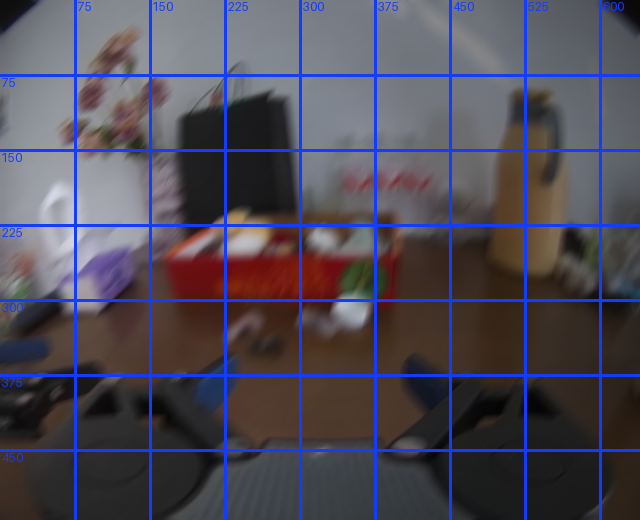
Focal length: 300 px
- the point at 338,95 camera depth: 60 centimetres.
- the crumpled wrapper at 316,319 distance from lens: 34 centimetres.
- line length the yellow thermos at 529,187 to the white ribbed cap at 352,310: 35 centimetres.
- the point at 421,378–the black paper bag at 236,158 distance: 59 centimetres.
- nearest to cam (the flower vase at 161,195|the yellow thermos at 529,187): The yellow thermos.
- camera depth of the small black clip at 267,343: 30 centimetres.
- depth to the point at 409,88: 56 centimetres.
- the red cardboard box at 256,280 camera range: 38 centimetres.
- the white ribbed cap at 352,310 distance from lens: 33 centimetres.
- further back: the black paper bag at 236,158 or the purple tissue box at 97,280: The black paper bag.
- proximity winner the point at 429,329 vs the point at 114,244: The point at 429,329.
